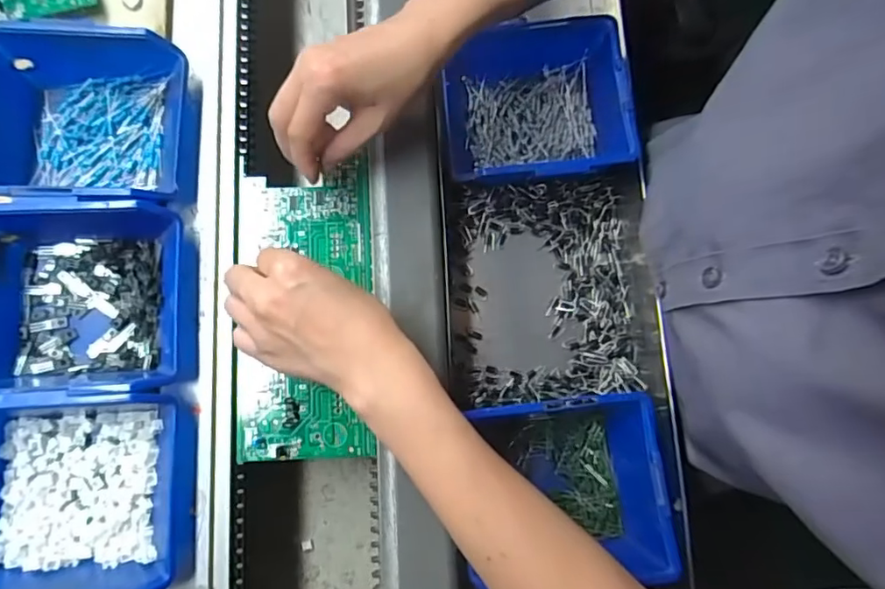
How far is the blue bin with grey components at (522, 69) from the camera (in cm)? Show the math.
Edges: (442, 98), (633, 98)
Actual size: about 14.8 cm
Size in the image = 633 - 442 = 191 px
Focal length: about 550 px
Distance from the camera = focal length * actual size / size in the image = 550 * 14.8 / 191 = 42.6 cm
